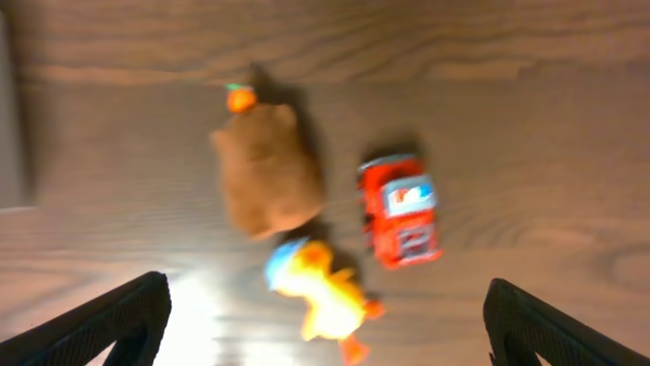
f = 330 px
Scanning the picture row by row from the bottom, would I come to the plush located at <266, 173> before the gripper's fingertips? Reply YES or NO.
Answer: NO
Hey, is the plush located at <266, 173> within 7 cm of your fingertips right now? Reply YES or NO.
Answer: NO
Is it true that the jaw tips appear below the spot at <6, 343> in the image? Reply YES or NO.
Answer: NO
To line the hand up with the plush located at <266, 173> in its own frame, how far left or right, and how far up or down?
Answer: 4.5 cm to the left and 3.2 cm down
